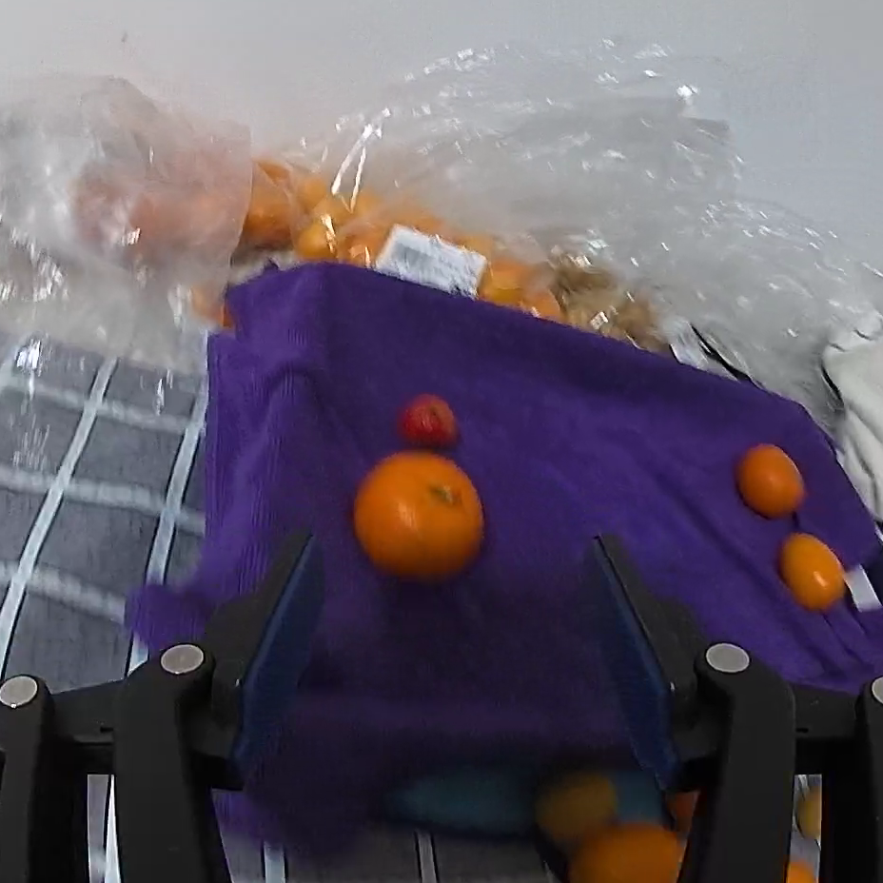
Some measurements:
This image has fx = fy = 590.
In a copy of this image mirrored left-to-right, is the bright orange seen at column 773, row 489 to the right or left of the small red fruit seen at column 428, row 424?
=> left
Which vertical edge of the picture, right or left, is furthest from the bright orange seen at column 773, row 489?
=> left
